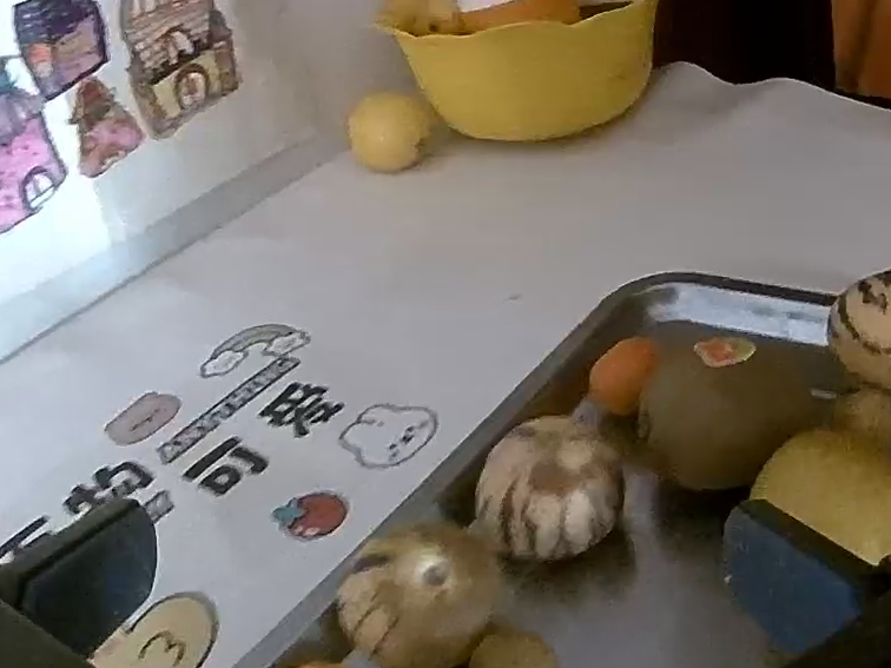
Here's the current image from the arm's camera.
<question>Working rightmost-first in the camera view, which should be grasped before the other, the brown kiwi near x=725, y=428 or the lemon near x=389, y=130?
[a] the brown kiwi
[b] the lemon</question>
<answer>a</answer>
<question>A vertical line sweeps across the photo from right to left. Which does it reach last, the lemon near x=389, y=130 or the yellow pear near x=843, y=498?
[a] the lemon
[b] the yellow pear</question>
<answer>a</answer>
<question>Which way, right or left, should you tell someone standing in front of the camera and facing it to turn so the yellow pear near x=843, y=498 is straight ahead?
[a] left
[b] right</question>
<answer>a</answer>
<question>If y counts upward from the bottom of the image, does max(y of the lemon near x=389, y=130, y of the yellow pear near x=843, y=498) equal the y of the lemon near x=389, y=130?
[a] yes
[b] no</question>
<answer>a</answer>
